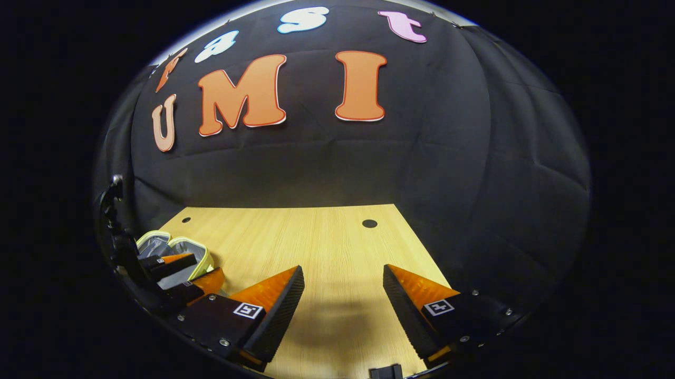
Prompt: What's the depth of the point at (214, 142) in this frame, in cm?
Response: I'd estimate 47.7cm.

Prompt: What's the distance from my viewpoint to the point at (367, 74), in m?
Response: Around 0.398m.

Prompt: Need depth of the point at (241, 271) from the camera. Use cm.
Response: Close to 35.7cm.

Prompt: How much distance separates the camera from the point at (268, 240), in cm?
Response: It's roughly 48.6cm from the lens.

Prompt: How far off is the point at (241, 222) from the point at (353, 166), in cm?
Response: The distance is about 49.0cm.

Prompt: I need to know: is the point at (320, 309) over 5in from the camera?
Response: Yes.

